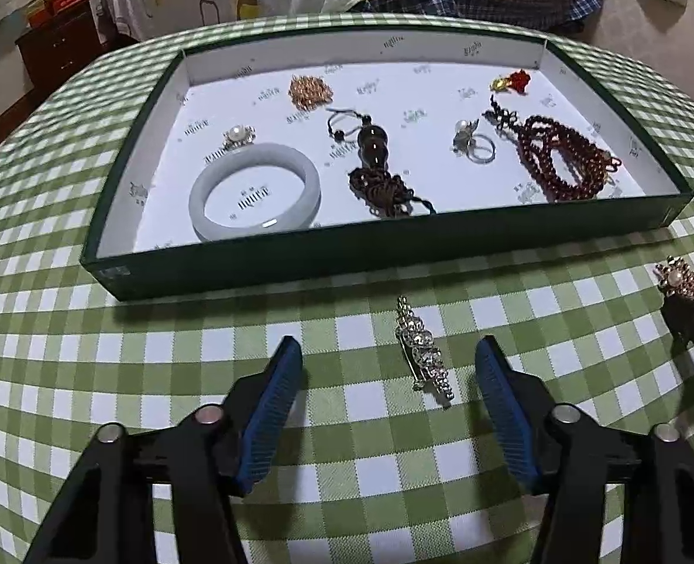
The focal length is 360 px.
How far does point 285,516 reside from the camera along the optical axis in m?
0.107

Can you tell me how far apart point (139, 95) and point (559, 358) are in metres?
0.373

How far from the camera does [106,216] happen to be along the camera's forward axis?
14.2 cm

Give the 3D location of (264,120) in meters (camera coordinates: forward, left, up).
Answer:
(0.216, 0.057, 0.104)

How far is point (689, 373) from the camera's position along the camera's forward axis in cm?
11.8

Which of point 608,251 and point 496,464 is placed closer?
point 496,464

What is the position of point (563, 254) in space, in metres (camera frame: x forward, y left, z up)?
(0.159, -0.109, 0.013)

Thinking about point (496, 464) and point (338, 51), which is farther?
point (338, 51)

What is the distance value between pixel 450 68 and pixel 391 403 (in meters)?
0.266

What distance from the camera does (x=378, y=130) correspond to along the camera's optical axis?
18.7 centimetres

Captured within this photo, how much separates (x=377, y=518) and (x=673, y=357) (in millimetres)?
161

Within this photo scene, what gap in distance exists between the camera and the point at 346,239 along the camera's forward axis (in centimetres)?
13.2

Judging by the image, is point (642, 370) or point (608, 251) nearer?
point (642, 370)

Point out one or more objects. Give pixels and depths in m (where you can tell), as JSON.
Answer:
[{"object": "dark nightstand", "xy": [60, 47]}, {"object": "silver rhinestone brooch", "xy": [426, 353], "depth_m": 0.132}, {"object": "green tray", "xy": [390, 251], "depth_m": 0.145}, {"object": "jade bangle", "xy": [254, 192]}]

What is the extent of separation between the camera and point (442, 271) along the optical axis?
0.156m

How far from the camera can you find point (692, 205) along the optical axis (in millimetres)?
179

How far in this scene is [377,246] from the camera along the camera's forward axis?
140 millimetres

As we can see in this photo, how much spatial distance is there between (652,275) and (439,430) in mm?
152
